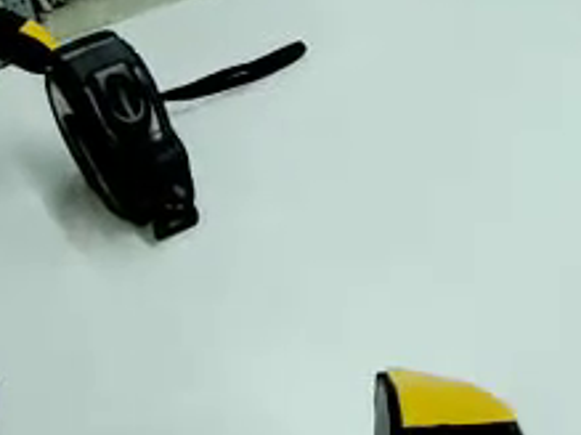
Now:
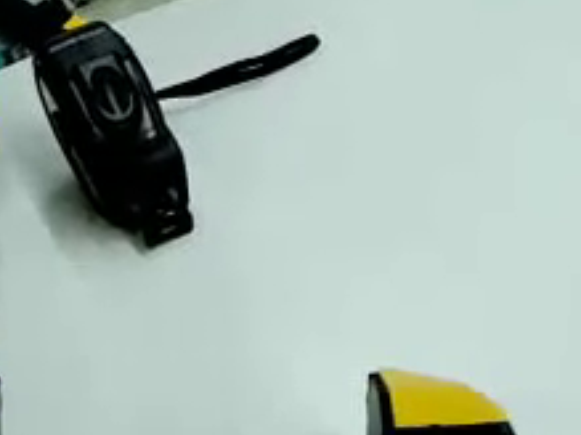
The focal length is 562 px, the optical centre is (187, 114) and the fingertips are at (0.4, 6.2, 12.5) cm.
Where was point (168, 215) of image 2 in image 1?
[177, 209]
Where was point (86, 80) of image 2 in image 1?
[101, 86]
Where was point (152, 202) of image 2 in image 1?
[160, 198]
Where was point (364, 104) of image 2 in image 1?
[354, 108]
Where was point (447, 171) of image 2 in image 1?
[430, 169]
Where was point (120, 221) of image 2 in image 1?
[131, 215]
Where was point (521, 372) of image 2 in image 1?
[521, 370]
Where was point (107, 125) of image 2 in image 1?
[120, 128]
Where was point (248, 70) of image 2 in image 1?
[238, 75]
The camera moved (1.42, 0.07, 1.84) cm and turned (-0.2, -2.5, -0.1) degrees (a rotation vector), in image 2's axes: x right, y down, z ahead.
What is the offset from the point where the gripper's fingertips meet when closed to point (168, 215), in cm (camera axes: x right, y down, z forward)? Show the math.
Match in image 1: (177, 209)
Lens distortion: small
Without the rotation = (177, 209) rotated by (0.2, 2.5, 0.1) degrees = (201, 207)
Parallax in x = 201 - 168 = 33 px
Pixels from centre = 201 - 187 = 14 px
Depth = (focal length * move right - pixels from centre * move ahead) / parallax = (562 * 1.42 - 14 * 1.84) / 33 = (798.04 - 25.76) / 33 = 772.28 / 33 = 23.4 cm
Right of the camera = (x - centre x) * depth / focal length = (168 - 187) * 23.4 / 562 = -0.8 cm
Down from the camera = (y - centre y) * depth / focal length = (215 - 114) * 23.4 / 562 = 4.2 cm
From the fingertips = (right, down, depth) - fingertips = (-0.8, 4.2, 23.4) - (0.4, 6.2, 12.5) = (-1.2, -2.0, 10.9) cm
Between the fingers? no
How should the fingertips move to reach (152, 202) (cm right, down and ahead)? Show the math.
Match in image 1: (160, 198)
Lens distortion: small
Without the rotation = (160, 198) rotated by (0.2, 2.5, 0.1) degrees = (184, 196)
Parallax in x = 184 - 152 = 32 px
Pixels from centre = 184 - 187 = -3 px
Depth = (focal length * move right - pixels from centre * move ahead) / parallax = (562 * 1.42 - (-3) * 1.84) / 32 = (798.04 - (-5.52)) / 32 = 803.56 / 32 = 25.1 cm
Right of the camera = (x - centre x) * depth / focal length = (152 - 187) * 25.1 / 562 = -1.6 cm
Down from the camera = (y - centre y) * depth / focal length = (202 - 114) * 25.1 / 562 = 3.9 cm
From the fingertips = (right, down, depth) - fingertips = (-1.6, 3.9, 25.1) - (0.4, 6.2, 12.5) = (-2.0, -2.3, 12.6) cm
Between the fingers? no
